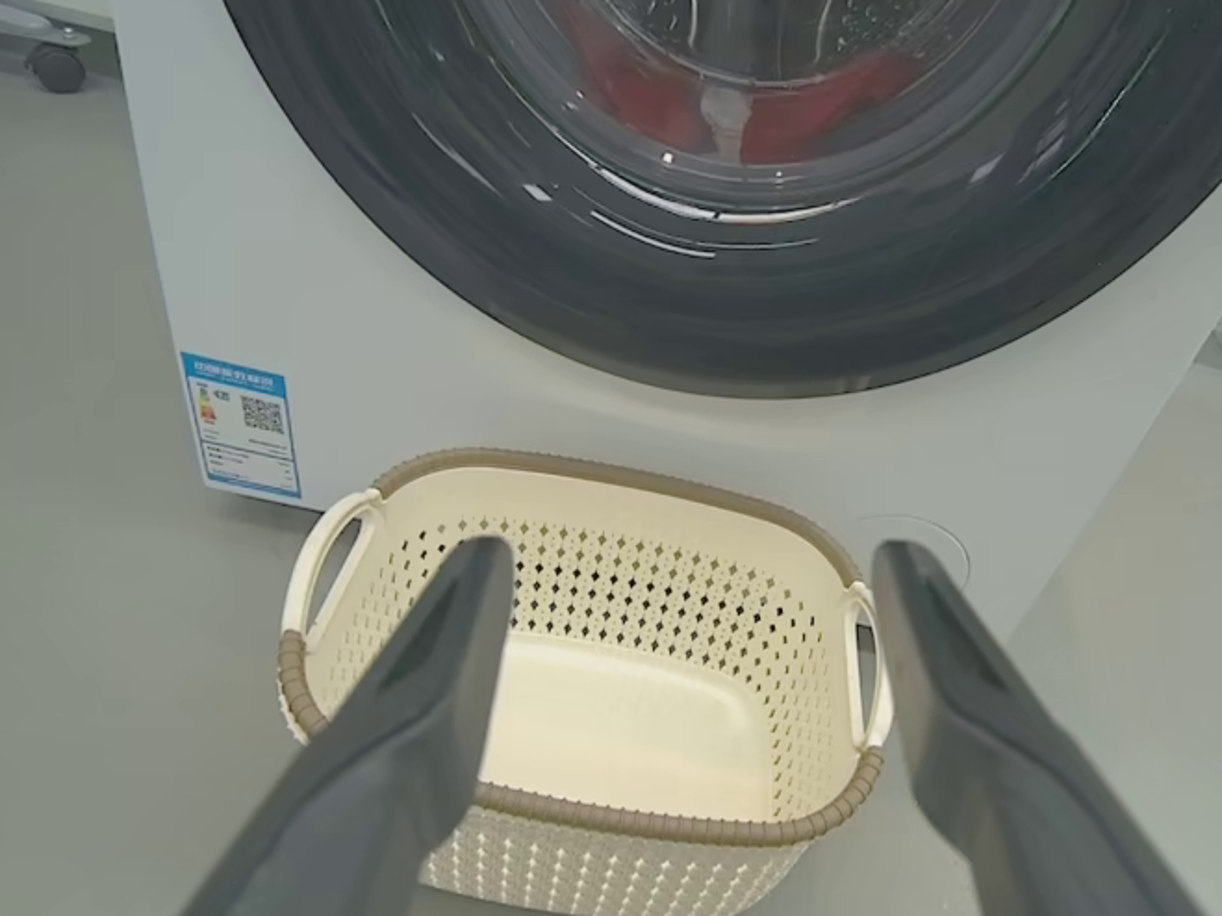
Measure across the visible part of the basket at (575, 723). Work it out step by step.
Real size: about 24.6 cm
Endpoints: (541, 908), (624, 469)
Apparent size = sqrt((624 - 541)^2 + (908 - 469)^2) = 447 px
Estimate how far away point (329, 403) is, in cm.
56.7
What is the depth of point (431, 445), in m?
0.582
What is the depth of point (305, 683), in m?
0.384
